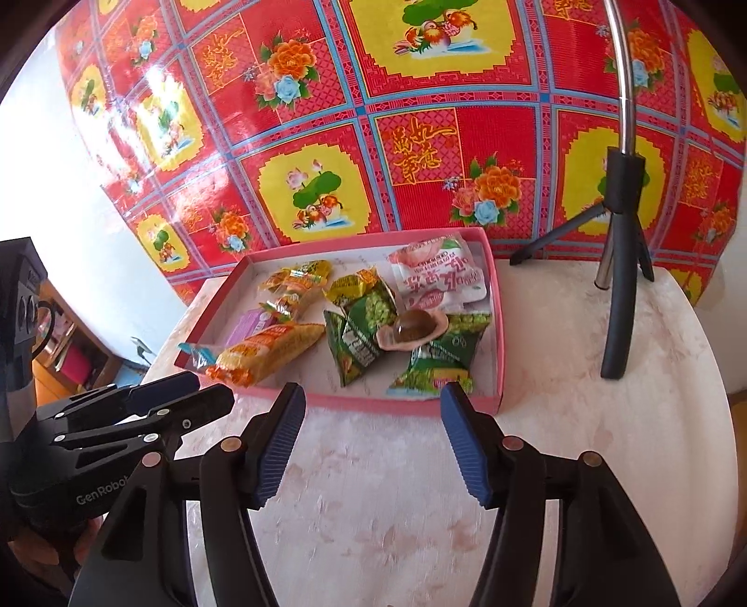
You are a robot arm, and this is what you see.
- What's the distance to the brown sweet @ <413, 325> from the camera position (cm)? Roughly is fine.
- ~18 centimeters
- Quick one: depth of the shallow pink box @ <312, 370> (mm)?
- ~223 millimeters
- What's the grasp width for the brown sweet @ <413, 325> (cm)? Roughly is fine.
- ~3 centimeters
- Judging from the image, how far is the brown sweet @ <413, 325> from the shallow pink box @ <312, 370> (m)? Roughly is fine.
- ~0.09 meters
